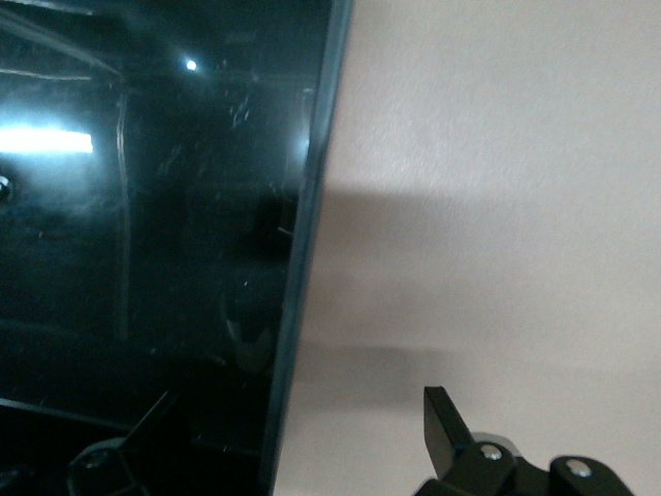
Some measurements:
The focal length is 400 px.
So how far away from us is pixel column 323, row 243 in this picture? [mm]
The depth is 172 millimetres.
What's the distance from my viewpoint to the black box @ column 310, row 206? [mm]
I'd estimate 171 millimetres.
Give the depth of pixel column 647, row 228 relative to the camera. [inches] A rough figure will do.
Maybe 6 inches.
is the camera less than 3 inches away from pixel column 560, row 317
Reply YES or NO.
NO
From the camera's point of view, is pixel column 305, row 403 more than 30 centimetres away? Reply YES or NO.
NO
